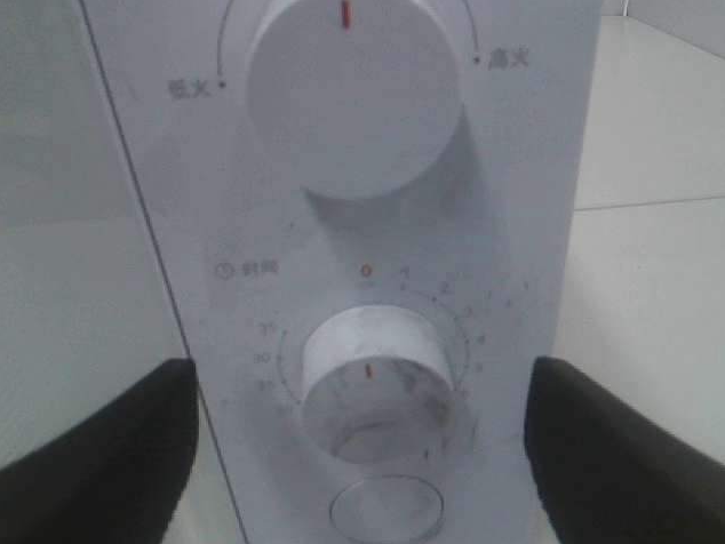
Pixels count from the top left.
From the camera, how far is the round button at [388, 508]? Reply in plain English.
From where the picture was taken, the round button at [388, 508] is about 182 millimetres away.
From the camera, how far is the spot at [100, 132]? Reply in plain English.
From where the picture was taken, the spot at [100, 132] is about 113 millimetres away.
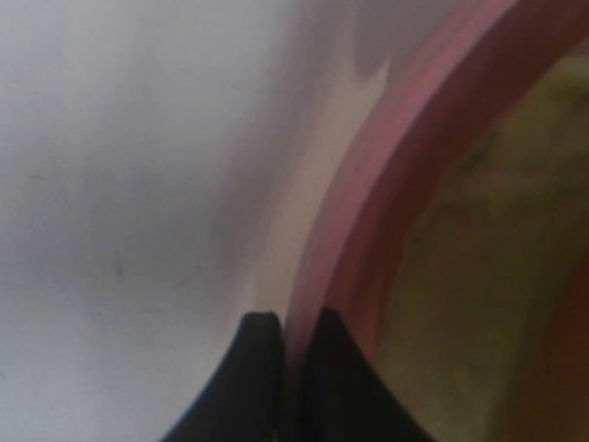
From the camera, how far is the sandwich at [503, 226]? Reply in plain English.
From where the picture was taken, the sandwich at [503, 226] is about 114 millimetres away.
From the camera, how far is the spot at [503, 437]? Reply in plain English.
From where the picture was taken, the spot at [503, 437] is about 122 millimetres away.
